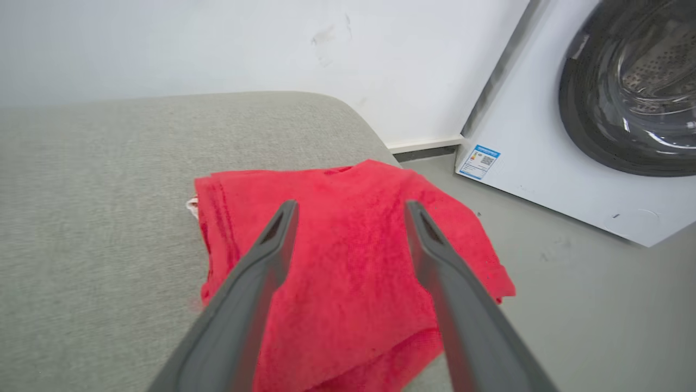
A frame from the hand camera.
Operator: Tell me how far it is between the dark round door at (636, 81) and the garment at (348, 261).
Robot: About 0.794 m
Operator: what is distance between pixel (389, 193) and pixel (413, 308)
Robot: About 0.084 m
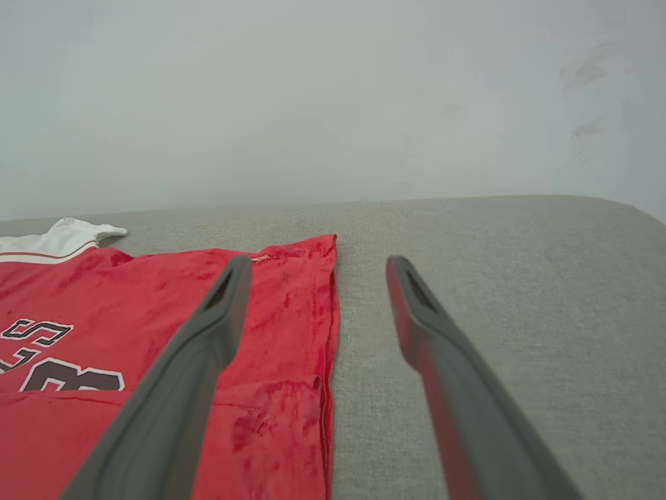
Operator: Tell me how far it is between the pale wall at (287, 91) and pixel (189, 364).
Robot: About 0.531 m
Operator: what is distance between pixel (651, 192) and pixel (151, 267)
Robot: About 0.771 m
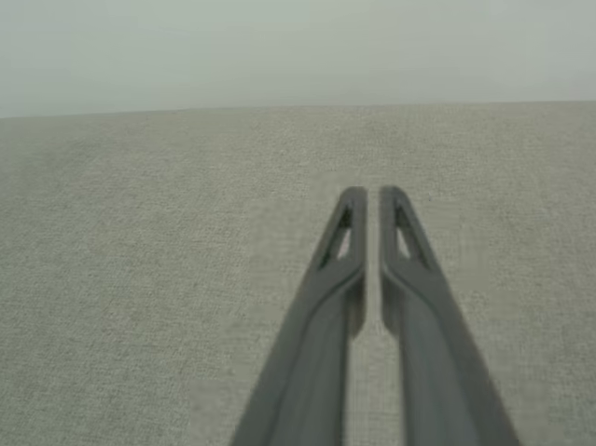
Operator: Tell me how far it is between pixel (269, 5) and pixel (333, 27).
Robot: About 0.093 m
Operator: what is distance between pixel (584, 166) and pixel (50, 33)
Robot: About 0.775 m
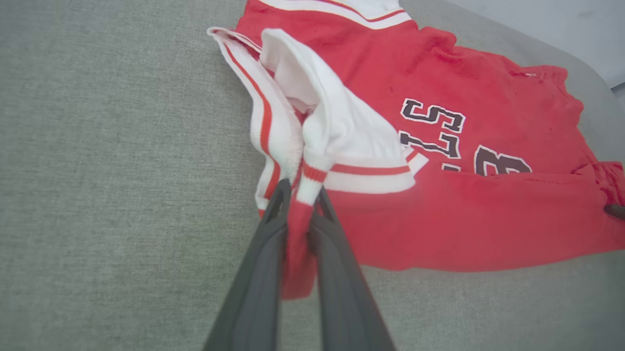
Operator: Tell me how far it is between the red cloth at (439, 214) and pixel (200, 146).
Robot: About 0.179 m
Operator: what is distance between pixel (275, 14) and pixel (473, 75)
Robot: About 0.216 m
